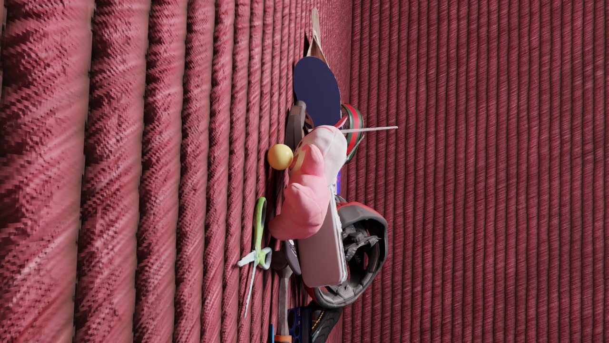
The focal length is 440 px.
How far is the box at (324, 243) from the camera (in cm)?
79.7
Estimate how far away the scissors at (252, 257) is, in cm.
60.3
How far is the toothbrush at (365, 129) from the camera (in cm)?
88.9
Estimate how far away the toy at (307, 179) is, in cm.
70.9
